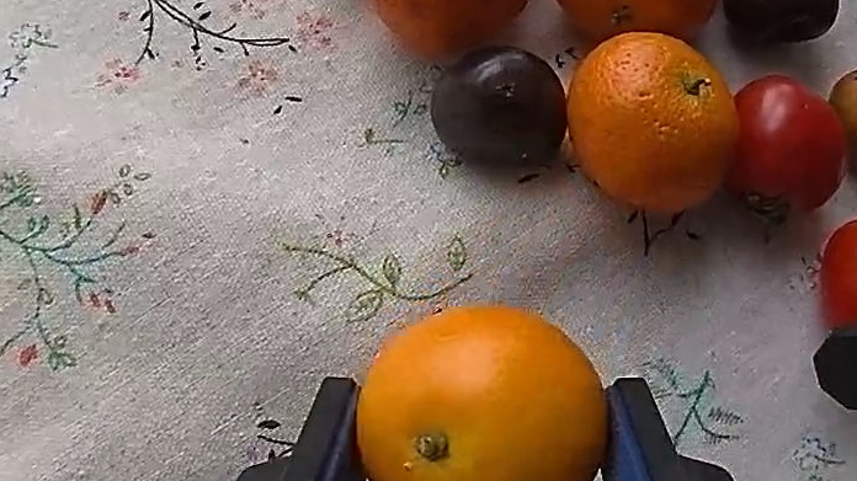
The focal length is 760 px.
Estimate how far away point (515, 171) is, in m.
0.168
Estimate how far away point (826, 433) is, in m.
0.163
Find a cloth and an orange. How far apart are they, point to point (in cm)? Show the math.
Cloth: pixel (76, 167), depth ≈ 14.9 cm
Orange: pixel (480, 417), depth ≈ 10.1 cm
Gap in the image plane ≈ 9.6 cm
Depth gap = 14.9 - 10.1 = 4.8 cm
Straight-line distance = sqrt(gap in the image plane^2 + depth gap^2) = sqrt(9.6^2 + 4.8^2) = 10.7 cm
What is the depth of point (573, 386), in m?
0.108
